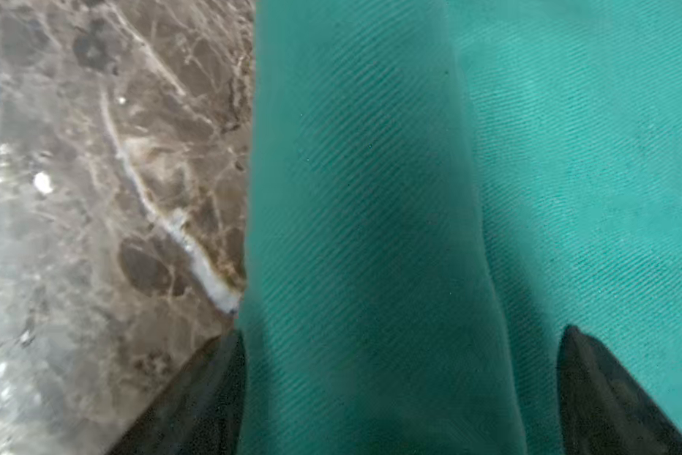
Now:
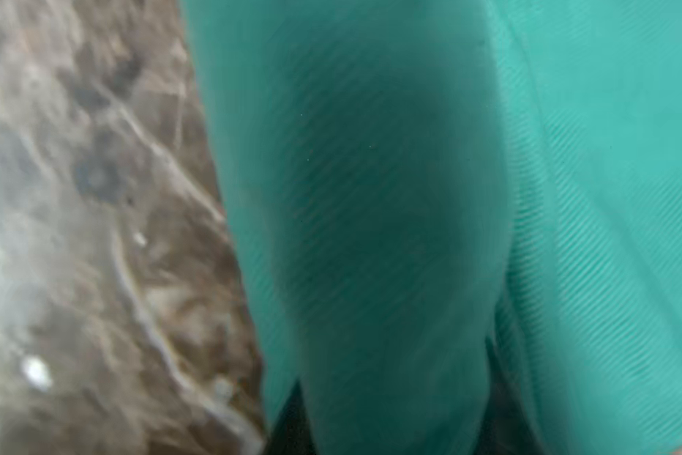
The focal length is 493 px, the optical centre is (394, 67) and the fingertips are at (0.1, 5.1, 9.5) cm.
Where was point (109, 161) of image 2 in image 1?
[100, 41]
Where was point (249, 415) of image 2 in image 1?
[198, 239]
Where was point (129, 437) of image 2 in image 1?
[107, 239]
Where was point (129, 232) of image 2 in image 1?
[113, 94]
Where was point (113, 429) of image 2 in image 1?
[95, 232]
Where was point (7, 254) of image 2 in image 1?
[25, 97]
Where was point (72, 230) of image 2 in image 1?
[72, 87]
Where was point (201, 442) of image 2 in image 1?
[161, 252]
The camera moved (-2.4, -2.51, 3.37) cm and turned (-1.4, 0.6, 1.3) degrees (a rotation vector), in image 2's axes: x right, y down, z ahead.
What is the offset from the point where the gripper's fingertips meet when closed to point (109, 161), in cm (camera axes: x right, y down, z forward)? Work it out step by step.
Same point in image 1: (100, 41)
Lens distortion: small
Without the rotation = (100, 41) rotated by (1.4, -0.6, -1.3) degrees = (92, 35)
Disparity in y = 35 - 161 = -126 px
Pixels from centre = 35 - 67 = -32 px
Depth = (focal length * move down - pixels from centre * move ahead) / disparity = (493 * (-2.51) - (-32) * 3.37) / (-126) = (-1237.43 - (-107.84)) / (-126) = -1129.59 / (-126) = 9.0 cm
Right of the camera = (x - centre x) * depth / focal length = (109 - 394) * 9.0 / 493 = -5.2 cm
Down from the camera = (y - centre y) * depth / focal length = (161 - 67) * 9.0 / 493 = 1.7 cm
From the fingertips = (right, down, depth) - fingertips = (-5.2, 1.7, 9.0) - (0.1, 5.1, 9.5) = (-5.3, -3.4, -0.5) cm
Is that point where the fingertips would close? no
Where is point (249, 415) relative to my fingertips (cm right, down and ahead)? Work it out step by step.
Same point in image 1: (198, 239)
Lens distortion: small
Without the rotation = (198, 239) rotated by (1.4, -0.6, -1.3) degrees = (197, 231)
Disparity in y = 231 - 415 = -184 px
Pixels from centre = 231 - 67 = 164 px
Depth = (focal length * move down - pixels from centre * move ahead) / disparity = (493 * (-2.51) - 164 * 3.37) / (-184) = (-1237.43 - 552.68) / (-184) = -1790.11 / (-184) = 9.7 cm
Right of the camera: about -2.9 cm
Down from the camera: about 6.4 cm
From the fingertips = (right, down, depth) - fingertips = (-2.9, 6.4, 9.7) - (0.1, 5.1, 9.5) = (-3.0, 1.3, 0.2) cm
Is that point where the fingertips would close? maybe
